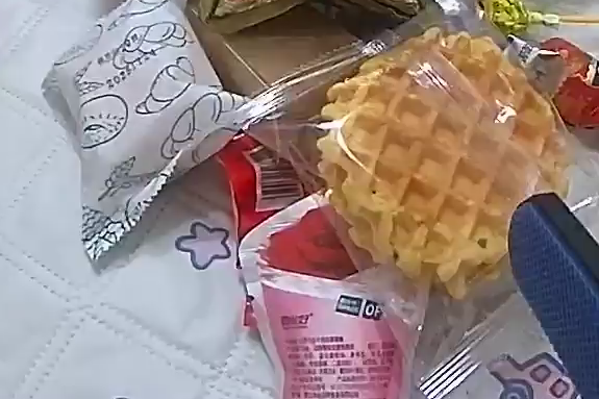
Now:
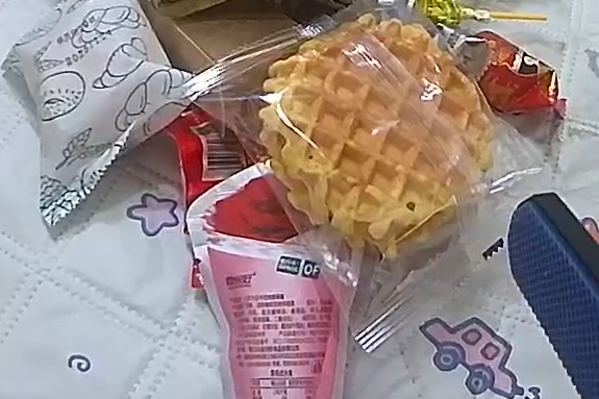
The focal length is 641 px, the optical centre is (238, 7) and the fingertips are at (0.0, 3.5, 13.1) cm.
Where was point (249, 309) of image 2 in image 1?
[305, 352]
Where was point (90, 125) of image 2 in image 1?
[134, 153]
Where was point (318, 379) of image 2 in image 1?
out of view
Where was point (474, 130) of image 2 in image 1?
[550, 156]
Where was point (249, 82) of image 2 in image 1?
[306, 108]
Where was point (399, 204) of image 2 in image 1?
[470, 242]
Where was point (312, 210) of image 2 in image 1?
[374, 248]
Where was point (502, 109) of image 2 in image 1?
[574, 124]
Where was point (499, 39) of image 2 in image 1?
[571, 47]
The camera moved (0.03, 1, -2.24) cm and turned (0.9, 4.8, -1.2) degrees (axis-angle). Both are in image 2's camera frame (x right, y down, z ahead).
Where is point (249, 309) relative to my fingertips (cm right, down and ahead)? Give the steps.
Same point in image 1: (305, 352)
Lens distortion: too large to triangulate
Depth ≈ 21.6 cm
Right of the camera ≈ 0.4 cm
Down from the camera ≈ 11.0 cm
Offset = (right, down, depth) − fingertips = (0.4, 11.0, 21.6) − (0.0, 3.5, 13.1) = (0.4, 7.5, 8.5) cm
Is that point where the fingertips would close? no
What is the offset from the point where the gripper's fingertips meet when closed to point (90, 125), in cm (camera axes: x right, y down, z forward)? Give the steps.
Same point in image 1: (134, 153)
Lens distortion: small
Without the rotation = (134, 153) rotated by (-0.9, -4.8, 1.2) degrees = (74, 163)
Shift in y = 163 − 125 = 38 px
Pixels from centre = 163 − 7 = 156 px
Depth = (focal length × move down − pixels from centre × move ahead) / shift = (641 × 1 − 156 × (-2.24)) / 38 = (641 − (-349.44)) / 38 = 990.44 / 38 = 26.1 cm
Right of the camera ≈ -6.2 cm
Down from the camera ≈ 5.0 cm
Offset = (right, down, depth) − fingertips = (-6.2, 5.0, 26.1) − (0.0, 3.5, 13.1) = (-6.2, 1.5, 13.0) cm
Is that point where the fingertips would close? no
